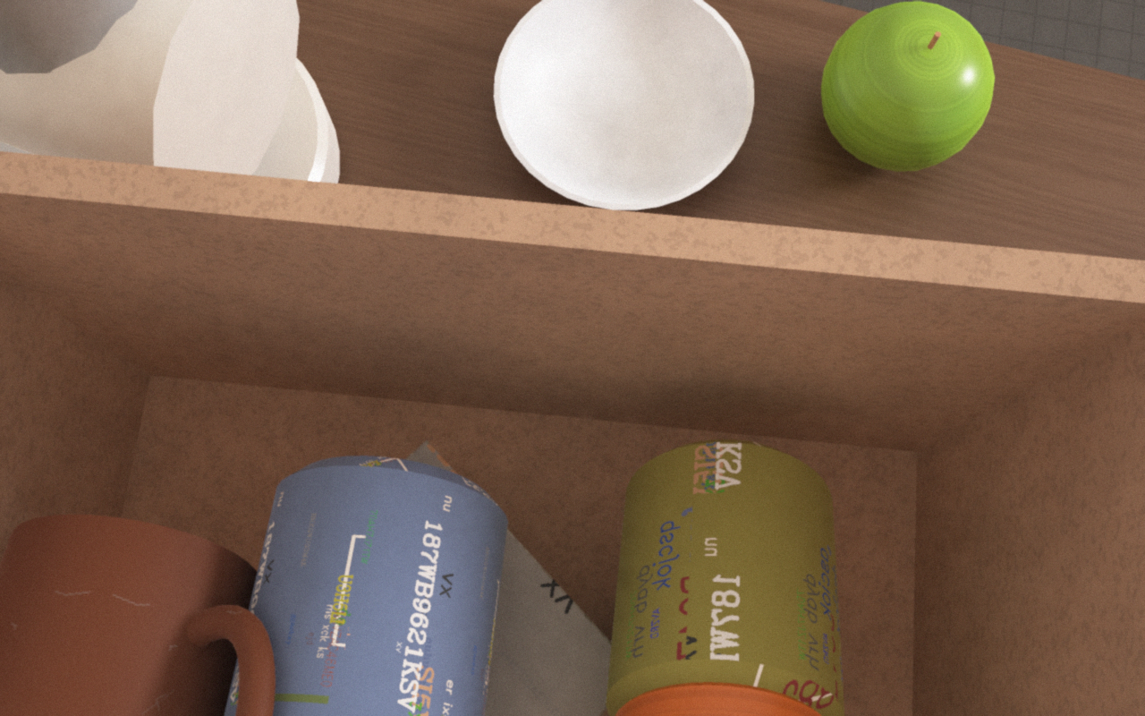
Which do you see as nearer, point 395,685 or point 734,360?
point 395,685

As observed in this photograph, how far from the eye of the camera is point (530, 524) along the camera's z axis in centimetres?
48.6

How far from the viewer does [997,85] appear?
548 mm

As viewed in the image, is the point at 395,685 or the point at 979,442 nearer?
the point at 395,685

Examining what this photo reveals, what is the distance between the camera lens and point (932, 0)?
51.24 inches

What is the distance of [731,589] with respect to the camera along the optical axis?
1.130 ft

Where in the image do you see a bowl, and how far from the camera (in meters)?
[623, 98], 0.540 meters

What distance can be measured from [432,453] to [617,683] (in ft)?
0.387

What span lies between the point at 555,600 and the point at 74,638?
6.49 inches

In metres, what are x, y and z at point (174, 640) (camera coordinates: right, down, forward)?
(-0.118, 0.084, 0.322)

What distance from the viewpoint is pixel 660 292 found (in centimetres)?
31.7

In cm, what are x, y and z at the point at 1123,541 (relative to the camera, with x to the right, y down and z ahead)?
(15.3, 5.1, 30.0)

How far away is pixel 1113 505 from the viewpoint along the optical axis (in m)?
0.308

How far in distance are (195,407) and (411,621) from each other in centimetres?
22.7

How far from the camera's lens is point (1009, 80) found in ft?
1.801

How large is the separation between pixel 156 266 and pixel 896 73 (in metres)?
0.318

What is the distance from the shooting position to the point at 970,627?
40.8 centimetres

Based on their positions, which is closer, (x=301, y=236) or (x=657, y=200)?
(x=301, y=236)
